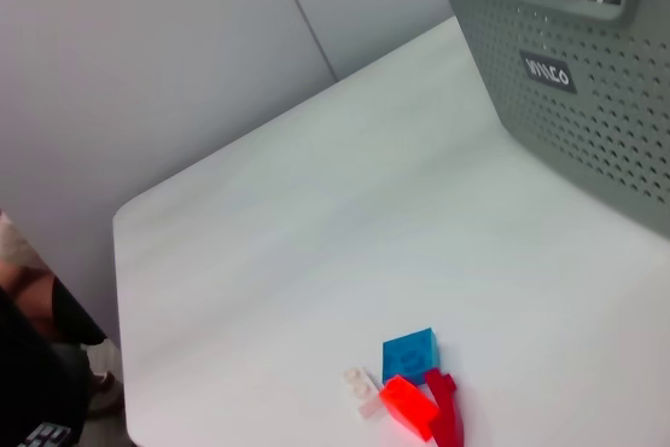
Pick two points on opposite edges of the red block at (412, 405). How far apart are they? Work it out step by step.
Actual span: about 1.9 cm
Endpoints: (398, 421), (423, 394)
Apparent span = sqrt((423 - 398)^2 + (421 - 394)^2) = 37 px
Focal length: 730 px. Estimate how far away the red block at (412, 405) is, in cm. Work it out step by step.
Distance = focal length * actual span / apparent span = 730 * 1.9 / 37 = 37.5 cm
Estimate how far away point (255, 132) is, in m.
0.83
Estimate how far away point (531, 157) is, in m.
0.56
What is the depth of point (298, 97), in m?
0.86
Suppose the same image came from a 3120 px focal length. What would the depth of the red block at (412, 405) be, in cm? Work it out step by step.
Distance = focal length * actual span / apparent span = 3120 * 1.9 / 37 = 160.2 cm
